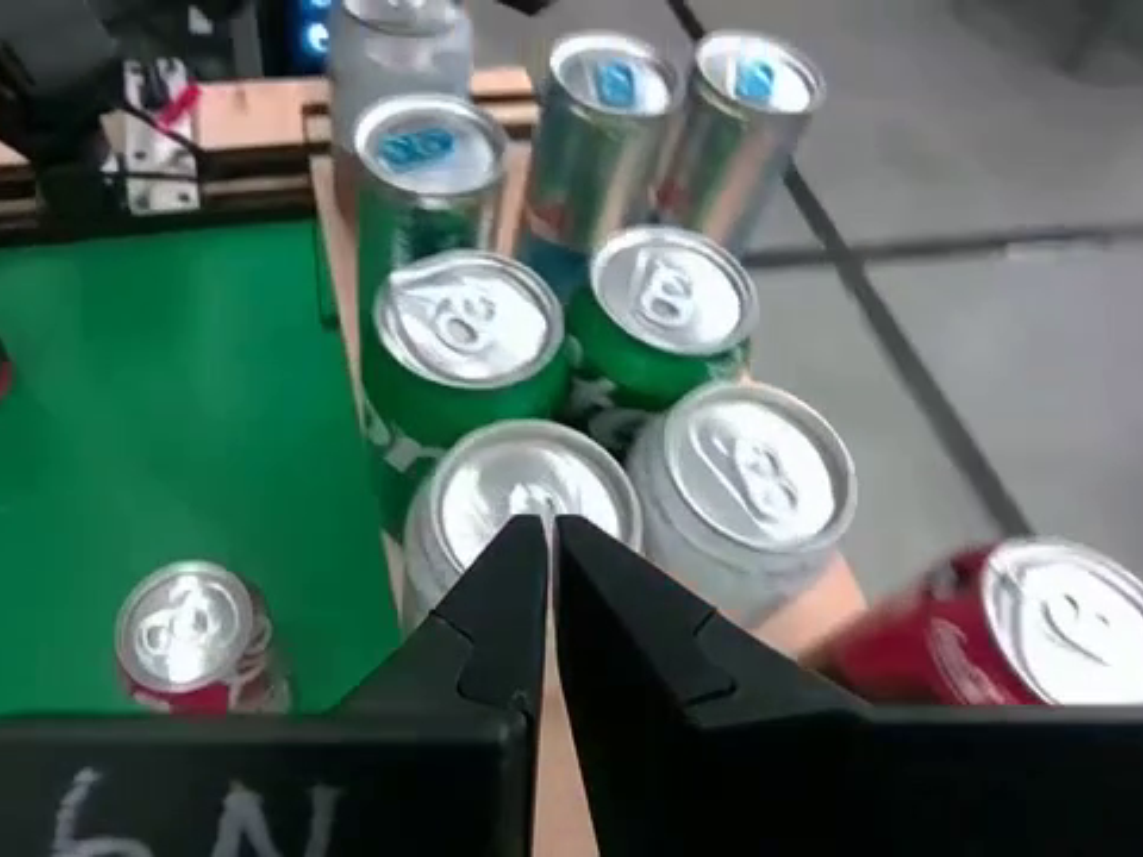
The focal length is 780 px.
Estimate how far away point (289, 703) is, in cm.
41.1
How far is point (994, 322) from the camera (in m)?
1.834
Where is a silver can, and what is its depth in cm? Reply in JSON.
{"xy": [739, 467], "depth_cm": 21.6}
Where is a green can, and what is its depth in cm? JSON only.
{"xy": [463, 365], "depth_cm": 22.4}
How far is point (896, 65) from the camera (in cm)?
244.0
